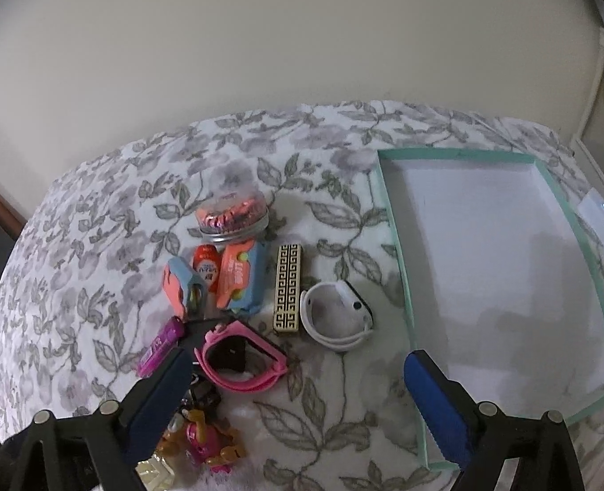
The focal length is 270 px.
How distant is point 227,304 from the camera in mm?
213

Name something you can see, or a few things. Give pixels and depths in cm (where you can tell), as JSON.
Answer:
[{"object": "pink watch strap", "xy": [242, 359], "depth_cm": 19.8}, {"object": "purple tube", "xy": [158, 344], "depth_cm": 19.2}, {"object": "small clear jar", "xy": [234, 217]}, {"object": "floral blanket", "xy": [327, 439], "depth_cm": 15.9}, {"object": "shallow mint-edged tray", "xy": [398, 244], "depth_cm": 20.8}, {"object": "white band", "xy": [336, 315]}]

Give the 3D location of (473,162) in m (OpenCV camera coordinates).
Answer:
(0.200, -0.102, 0.265)

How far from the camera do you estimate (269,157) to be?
0.323 metres

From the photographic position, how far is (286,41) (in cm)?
33.3

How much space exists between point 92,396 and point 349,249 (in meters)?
0.315

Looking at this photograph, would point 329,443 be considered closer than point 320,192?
Yes

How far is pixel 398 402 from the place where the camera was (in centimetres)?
16.6

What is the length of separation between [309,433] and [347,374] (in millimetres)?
53

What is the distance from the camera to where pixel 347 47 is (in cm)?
33.0

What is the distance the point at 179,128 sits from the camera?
45.8 cm

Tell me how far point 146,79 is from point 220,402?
21.15 inches

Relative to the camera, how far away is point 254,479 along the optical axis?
0.146 m

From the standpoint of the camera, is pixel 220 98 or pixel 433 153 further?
pixel 220 98

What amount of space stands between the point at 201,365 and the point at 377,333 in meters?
0.134

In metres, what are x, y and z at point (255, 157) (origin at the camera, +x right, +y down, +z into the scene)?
(-0.057, -0.111, 0.326)

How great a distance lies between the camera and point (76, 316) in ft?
0.845

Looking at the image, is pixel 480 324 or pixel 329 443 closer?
pixel 329 443
